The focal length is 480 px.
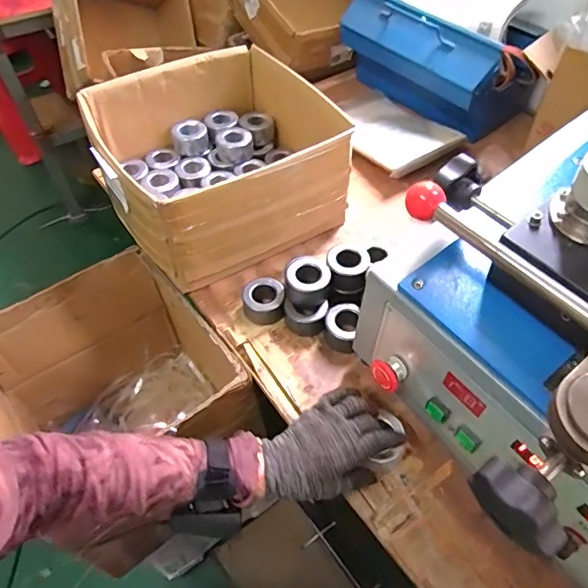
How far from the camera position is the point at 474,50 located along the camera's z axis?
82.1 centimetres

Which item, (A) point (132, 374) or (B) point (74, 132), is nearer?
(A) point (132, 374)

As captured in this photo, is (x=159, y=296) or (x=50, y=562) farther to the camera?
(x=50, y=562)

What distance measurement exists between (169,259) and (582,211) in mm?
491

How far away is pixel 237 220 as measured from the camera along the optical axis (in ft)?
2.156

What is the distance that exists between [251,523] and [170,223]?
0.756 meters

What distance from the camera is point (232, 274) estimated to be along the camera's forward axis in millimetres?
737

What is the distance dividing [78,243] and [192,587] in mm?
1229

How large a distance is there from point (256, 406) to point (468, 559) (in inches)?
12.79

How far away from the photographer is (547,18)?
89.7 cm

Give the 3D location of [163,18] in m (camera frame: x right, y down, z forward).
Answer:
(-0.388, -0.823, 1.413)

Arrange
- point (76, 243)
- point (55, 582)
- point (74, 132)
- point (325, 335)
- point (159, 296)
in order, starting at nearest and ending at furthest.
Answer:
point (325, 335) → point (159, 296) → point (55, 582) → point (74, 132) → point (76, 243)

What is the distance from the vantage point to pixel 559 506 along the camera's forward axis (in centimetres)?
41.2

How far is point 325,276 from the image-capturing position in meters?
0.647

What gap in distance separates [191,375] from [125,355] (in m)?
0.134

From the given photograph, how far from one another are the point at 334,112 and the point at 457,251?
1.552 feet

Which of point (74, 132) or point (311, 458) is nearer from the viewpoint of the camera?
point (311, 458)

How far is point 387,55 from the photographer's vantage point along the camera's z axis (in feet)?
3.076

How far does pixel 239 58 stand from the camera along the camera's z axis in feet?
2.743

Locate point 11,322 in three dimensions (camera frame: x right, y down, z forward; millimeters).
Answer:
(-412, 41, 708)

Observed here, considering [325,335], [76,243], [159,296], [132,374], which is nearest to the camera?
[325,335]

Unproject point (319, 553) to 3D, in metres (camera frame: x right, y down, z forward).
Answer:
(0.056, 0.553, 1.025)

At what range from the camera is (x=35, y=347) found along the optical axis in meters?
0.766
